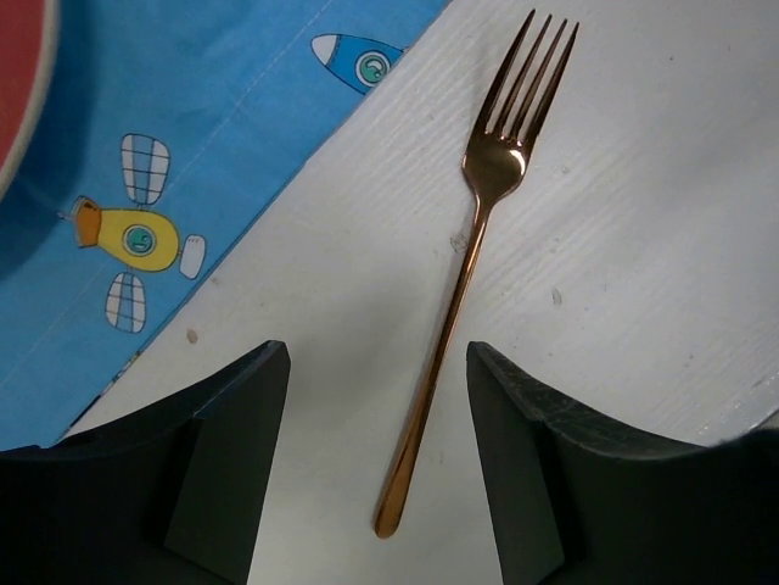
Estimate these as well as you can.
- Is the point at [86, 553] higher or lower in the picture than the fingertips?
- lower
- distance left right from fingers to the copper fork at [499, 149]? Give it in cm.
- right 4.4 cm
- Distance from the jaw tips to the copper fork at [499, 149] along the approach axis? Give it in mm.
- roughly 65 mm
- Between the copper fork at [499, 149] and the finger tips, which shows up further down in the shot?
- the finger tips
